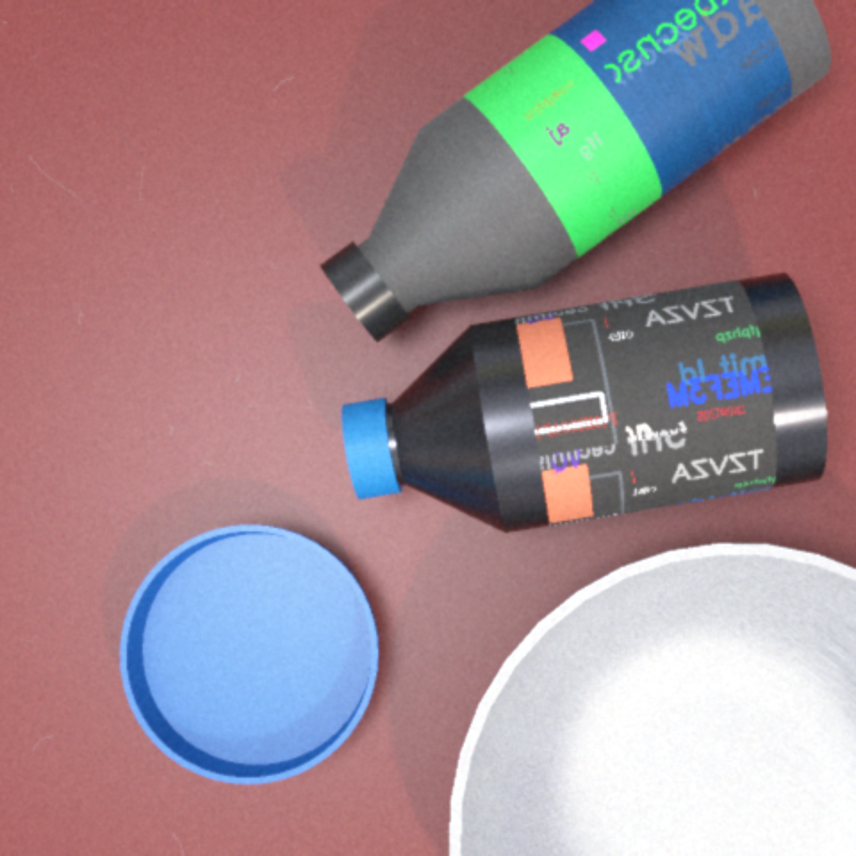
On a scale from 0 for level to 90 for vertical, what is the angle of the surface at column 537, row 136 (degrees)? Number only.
3
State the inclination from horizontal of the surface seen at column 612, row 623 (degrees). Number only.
49
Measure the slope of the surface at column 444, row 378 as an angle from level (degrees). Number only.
51
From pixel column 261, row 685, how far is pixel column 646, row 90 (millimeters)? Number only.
226
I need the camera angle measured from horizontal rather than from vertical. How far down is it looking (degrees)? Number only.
85
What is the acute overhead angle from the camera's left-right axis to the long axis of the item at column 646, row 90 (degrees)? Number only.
36
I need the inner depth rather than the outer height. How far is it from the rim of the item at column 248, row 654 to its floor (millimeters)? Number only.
14
